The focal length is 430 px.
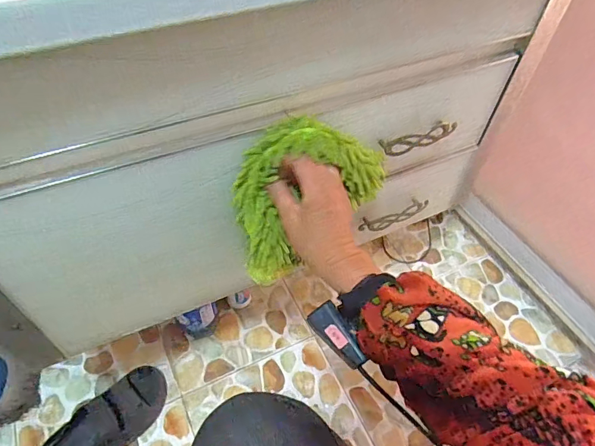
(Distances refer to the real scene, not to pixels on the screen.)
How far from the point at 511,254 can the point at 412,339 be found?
82.5 centimetres

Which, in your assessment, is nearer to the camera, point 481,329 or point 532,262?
point 481,329

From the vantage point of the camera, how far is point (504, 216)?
3.516 ft

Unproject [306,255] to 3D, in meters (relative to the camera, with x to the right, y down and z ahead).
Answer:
(0.010, 0.034, 0.442)

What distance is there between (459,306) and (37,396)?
852 mm

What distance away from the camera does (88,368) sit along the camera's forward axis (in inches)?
34.71

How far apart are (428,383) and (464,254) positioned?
818 mm

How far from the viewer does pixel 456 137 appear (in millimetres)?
649

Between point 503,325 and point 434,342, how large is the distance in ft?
2.406

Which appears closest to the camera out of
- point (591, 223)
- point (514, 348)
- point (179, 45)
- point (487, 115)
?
point (514, 348)

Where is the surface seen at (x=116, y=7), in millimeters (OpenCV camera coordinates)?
(-208, -248, 489)

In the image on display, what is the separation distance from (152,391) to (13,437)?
262 mm

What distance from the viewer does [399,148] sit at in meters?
0.549

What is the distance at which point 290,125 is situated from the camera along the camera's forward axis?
1.452ft

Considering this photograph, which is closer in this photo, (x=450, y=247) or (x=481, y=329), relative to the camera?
(x=481, y=329)

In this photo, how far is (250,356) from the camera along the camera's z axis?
91.1 cm

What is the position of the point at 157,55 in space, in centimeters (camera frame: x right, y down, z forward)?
(-17.3, -20.8, 52.6)

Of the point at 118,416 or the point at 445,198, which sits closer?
the point at 445,198

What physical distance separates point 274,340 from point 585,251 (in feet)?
2.328

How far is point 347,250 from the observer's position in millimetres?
443

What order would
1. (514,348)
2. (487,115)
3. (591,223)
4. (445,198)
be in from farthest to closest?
(591,223), (445,198), (487,115), (514,348)

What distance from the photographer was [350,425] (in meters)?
0.831

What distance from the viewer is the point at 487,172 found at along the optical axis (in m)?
1.064
